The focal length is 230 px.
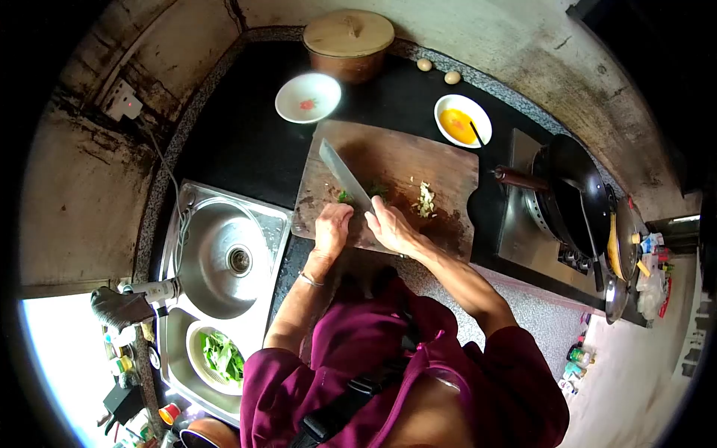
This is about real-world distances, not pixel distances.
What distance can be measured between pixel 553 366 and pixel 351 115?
8.371ft

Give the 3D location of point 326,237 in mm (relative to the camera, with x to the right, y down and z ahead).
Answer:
(-83, -2, 438)

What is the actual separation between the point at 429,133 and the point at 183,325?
1.066 metres

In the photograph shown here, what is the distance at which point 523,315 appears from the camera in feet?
4.589

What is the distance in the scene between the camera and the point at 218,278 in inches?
26.57

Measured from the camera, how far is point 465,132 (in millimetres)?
538

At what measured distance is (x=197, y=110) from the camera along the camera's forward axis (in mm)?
504

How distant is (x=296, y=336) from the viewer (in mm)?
383

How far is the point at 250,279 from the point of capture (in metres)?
0.678

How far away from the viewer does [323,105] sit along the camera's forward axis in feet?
1.732

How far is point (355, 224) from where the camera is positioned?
0.502 metres

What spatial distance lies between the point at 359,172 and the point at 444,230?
0.781ft

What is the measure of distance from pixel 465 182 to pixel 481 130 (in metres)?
0.184

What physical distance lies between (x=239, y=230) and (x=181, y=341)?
0.501 metres

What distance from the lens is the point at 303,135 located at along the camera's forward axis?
0.643 m

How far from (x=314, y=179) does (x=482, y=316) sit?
1.476 feet

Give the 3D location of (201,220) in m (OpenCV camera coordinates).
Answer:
(-0.583, -0.063, 0.638)

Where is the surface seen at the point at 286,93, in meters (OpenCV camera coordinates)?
(-0.231, -0.405, 0.509)
